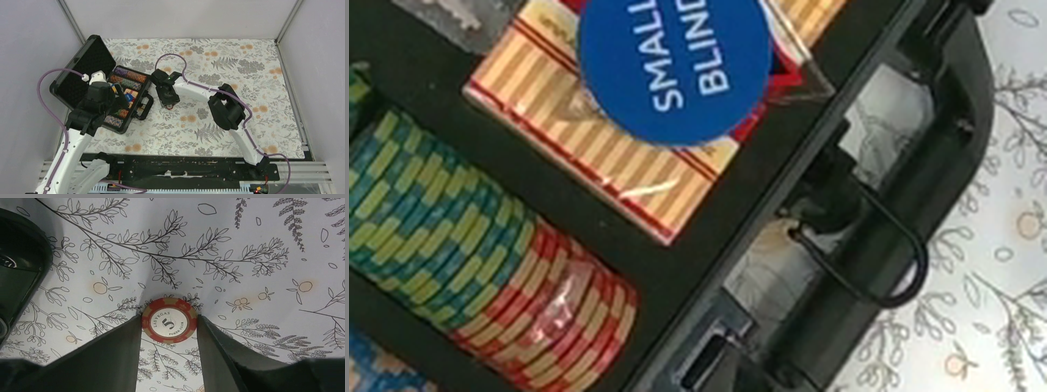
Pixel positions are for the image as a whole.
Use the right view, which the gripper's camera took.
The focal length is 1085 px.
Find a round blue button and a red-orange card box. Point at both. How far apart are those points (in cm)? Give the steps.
Round blue button: at (675, 45), depth ≈ 26.4 cm
Red-orange card box: at (551, 95), depth ≈ 27.2 cm
Offset across the image ≈ 3.3 cm
Depth offset = 27.2 − 26.4 = 0.8 cm
Total distance = √(offset across the image² + depth offset²) = √(3.3² + 0.8²) = 3.4 cm
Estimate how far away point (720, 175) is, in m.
0.290
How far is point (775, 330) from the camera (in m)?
0.344
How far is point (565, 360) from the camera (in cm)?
27.1
